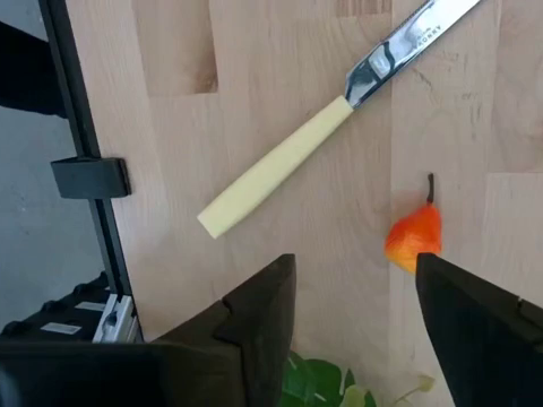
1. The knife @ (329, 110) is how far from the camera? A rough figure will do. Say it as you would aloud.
one hundred eighty-three millimetres
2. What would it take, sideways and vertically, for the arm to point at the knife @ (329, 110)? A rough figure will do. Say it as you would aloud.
left: five millimetres; up: thirty-six millimetres
